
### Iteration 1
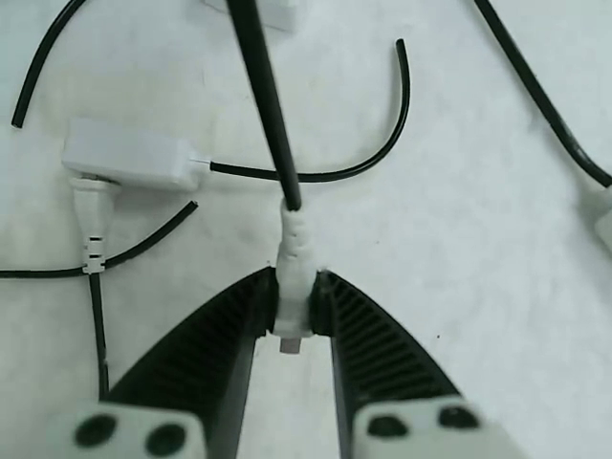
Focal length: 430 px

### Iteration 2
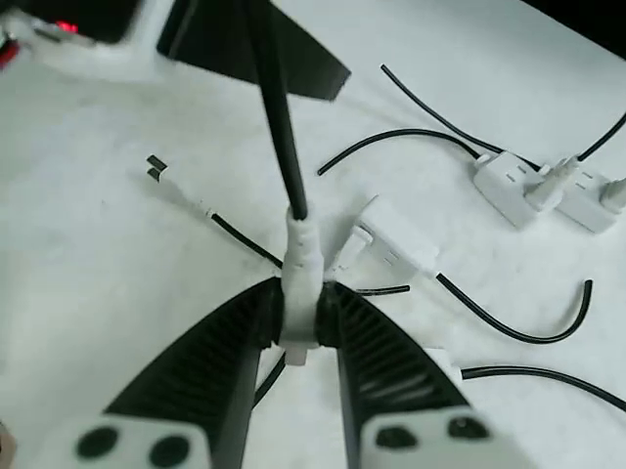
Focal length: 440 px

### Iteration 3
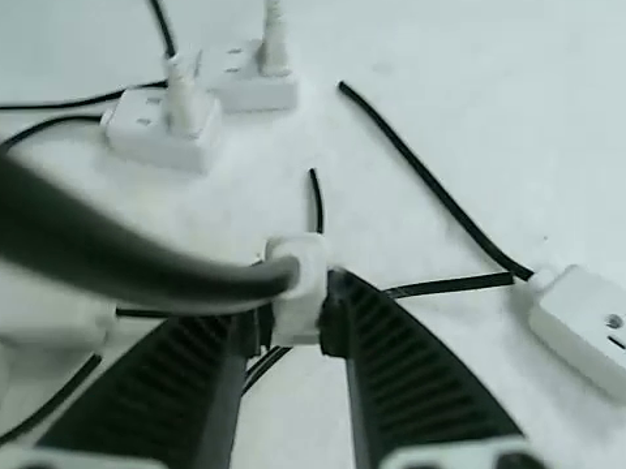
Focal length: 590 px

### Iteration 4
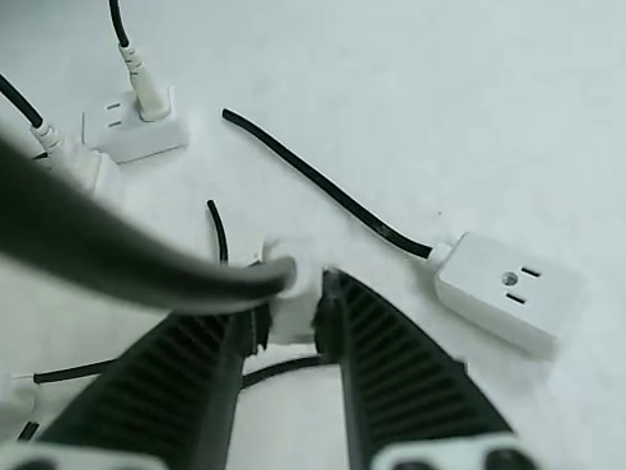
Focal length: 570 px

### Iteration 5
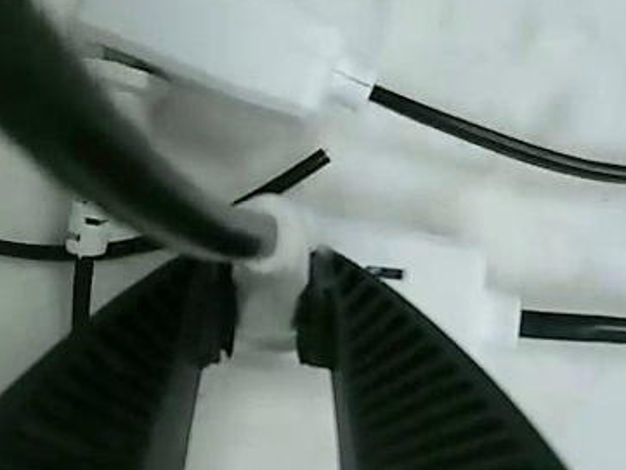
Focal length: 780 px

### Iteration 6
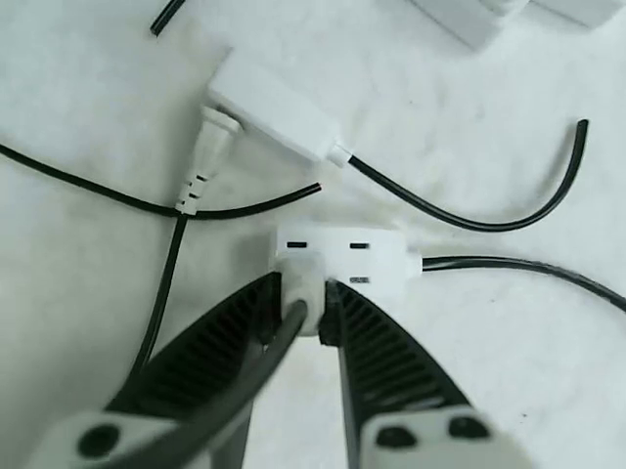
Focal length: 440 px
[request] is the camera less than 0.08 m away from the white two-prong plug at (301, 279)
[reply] nope
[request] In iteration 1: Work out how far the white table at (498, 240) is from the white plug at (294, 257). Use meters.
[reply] roughly 0.101 m
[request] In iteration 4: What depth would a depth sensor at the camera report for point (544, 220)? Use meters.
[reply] roughly 0.241 m
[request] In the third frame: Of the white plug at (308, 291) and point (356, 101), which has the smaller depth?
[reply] the white plug at (308, 291)
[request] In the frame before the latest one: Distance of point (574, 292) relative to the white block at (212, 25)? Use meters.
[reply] roughly 0.086 m
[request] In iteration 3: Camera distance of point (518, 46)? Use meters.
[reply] roughly 0.300 m
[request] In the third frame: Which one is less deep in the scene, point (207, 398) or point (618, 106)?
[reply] point (207, 398)
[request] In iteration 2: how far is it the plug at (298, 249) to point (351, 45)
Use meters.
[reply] roughly 0.293 m
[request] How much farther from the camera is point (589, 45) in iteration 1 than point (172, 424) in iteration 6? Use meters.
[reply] 0.117 m
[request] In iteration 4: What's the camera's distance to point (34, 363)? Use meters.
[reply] roughly 0.246 m
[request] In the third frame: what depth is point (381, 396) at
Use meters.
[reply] roughly 0.094 m
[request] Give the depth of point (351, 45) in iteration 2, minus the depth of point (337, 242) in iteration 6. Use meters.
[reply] 0.214 m
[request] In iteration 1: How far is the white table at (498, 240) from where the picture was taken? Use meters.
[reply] roughly 0.180 m
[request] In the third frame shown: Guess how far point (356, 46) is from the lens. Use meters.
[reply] roughly 0.309 m
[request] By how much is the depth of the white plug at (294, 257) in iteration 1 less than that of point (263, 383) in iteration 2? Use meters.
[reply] 0.104 m
